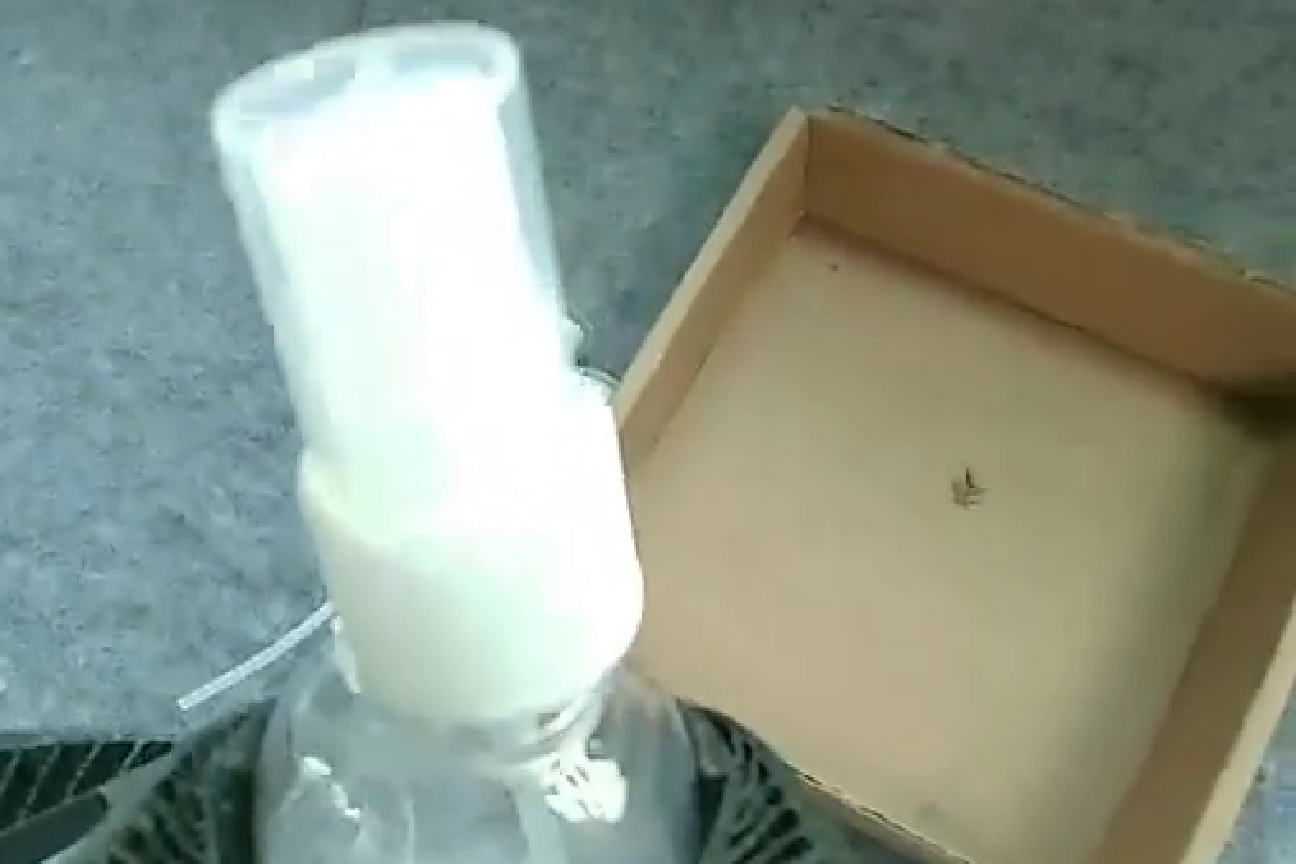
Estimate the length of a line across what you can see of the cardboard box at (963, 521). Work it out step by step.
True size ~ 15.3 cm
Edge pixels: (846, 808), (1090, 212)
Size in the image = sqrt((1090 - 846)**2 + (808 - 212)**2) = 644 px
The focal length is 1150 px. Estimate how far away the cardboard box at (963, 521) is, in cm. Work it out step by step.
Depth = focal length * true size / size in the image = 1150 * 15.3 / 644 = 27.3 cm
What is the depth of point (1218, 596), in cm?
27.6
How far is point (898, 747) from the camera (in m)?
0.274
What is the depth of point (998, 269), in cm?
30.1
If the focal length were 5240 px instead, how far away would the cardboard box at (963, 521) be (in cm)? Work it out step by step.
Depth = focal length * true size / size in the image = 5240 * 15.3 / 644 = 124.5 cm
